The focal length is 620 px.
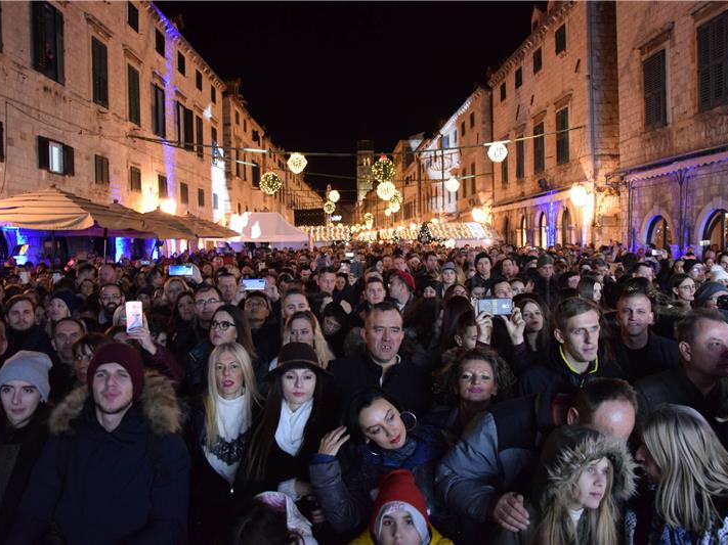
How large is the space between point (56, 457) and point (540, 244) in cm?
2997

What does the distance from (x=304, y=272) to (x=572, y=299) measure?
8611mm

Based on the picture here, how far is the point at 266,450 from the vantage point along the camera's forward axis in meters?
3.58

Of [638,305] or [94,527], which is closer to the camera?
[94,527]

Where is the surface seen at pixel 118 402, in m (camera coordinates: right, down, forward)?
(-1.28, 0.68, 3.23)

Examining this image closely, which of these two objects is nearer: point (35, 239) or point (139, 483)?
point (139, 483)

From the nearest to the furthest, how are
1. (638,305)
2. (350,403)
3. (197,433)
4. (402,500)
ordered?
(402,500)
(350,403)
(197,433)
(638,305)

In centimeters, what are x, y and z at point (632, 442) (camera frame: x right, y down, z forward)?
(138, 87, 318)

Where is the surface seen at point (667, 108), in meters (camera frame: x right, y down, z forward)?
(9.29, -5.02, 18.98)

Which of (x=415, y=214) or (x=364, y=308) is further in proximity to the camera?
(x=415, y=214)

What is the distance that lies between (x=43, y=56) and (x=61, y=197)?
8136 mm

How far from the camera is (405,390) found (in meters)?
4.61

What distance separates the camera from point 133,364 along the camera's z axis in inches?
131

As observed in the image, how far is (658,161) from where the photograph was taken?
18963 millimetres

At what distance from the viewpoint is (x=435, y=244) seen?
26.1m

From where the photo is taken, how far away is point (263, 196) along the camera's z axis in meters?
53.1

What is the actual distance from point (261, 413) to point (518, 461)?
1.61 m

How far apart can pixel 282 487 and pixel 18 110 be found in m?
15.6

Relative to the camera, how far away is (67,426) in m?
3.17

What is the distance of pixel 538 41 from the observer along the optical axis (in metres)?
29.5

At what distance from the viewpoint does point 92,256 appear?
658 inches

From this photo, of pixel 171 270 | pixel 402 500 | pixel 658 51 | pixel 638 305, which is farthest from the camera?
pixel 658 51

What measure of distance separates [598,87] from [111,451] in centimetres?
2483
